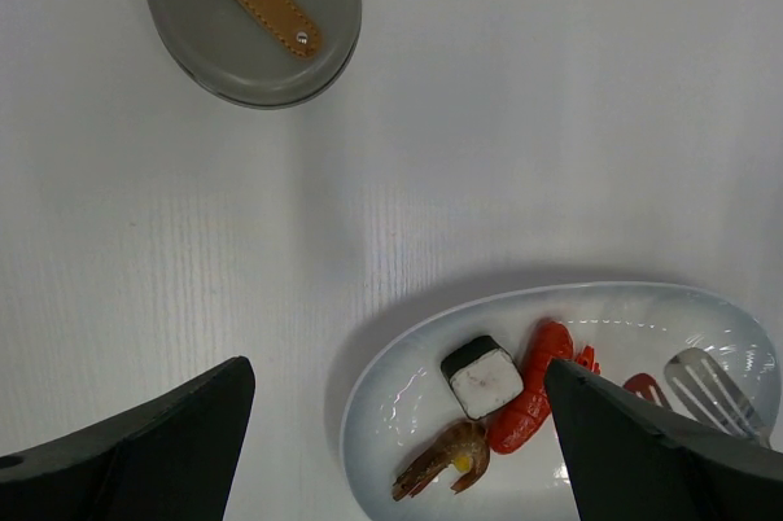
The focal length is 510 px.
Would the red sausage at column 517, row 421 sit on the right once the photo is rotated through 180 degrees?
No.

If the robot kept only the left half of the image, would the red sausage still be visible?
No.

